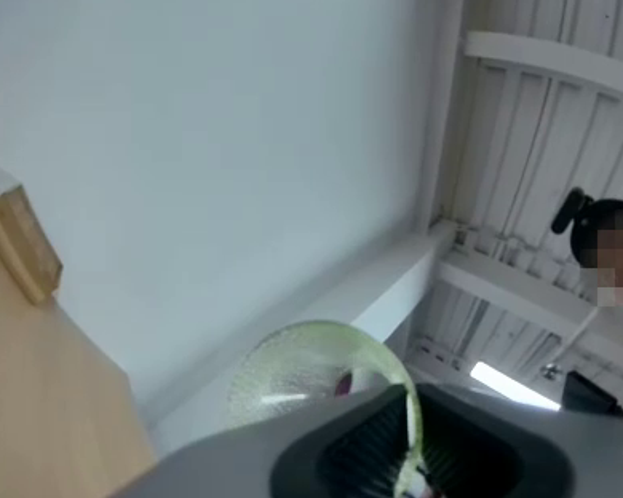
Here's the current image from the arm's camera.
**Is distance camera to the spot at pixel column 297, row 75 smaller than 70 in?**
Yes.

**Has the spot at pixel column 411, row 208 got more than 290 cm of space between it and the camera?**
No.

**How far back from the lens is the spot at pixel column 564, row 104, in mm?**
785 mm.

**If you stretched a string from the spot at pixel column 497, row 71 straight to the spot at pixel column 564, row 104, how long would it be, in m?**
0.48 m.

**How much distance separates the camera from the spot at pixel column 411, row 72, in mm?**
1013 mm.

